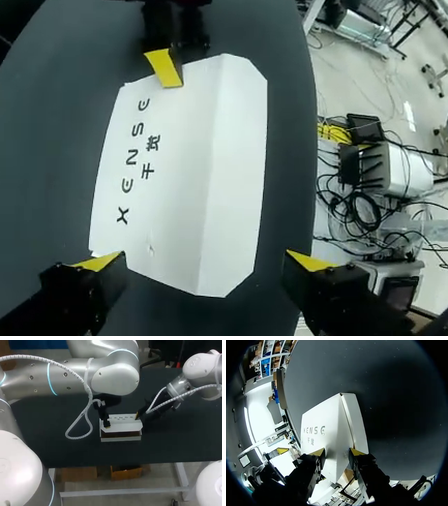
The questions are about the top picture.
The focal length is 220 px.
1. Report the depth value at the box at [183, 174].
0.158 m
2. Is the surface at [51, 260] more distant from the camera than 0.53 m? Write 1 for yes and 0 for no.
0
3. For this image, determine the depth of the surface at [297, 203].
0.254 m
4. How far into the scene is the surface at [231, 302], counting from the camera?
0.225 m
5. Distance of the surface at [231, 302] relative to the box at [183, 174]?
0.174 m
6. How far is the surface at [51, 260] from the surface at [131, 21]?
0.415 m
